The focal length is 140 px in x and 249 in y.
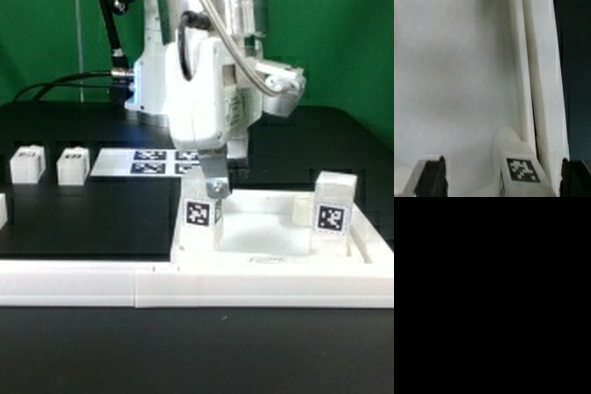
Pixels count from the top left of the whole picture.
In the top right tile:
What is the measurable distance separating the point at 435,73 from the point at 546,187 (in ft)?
0.394

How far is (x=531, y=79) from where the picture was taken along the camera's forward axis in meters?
0.137

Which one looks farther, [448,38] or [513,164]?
[448,38]

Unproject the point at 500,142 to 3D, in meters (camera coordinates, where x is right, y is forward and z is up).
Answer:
(0.008, 0.160, -0.030)

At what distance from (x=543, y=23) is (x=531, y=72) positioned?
0.089 feet

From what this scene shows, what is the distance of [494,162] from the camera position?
0.162 m

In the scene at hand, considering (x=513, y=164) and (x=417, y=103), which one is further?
(x=417, y=103)

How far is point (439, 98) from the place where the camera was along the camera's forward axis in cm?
14.9

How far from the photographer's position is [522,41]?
0.434 feet

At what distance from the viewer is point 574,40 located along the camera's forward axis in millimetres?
158

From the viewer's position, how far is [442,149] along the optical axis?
0.155 meters

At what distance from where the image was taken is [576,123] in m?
0.169

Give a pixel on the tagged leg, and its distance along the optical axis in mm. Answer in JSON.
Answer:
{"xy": [522, 169], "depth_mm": 105}

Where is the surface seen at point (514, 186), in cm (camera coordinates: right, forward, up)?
(1.3, 9.2, -3.3)

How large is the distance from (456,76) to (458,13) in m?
0.036

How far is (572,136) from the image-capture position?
17.0 cm
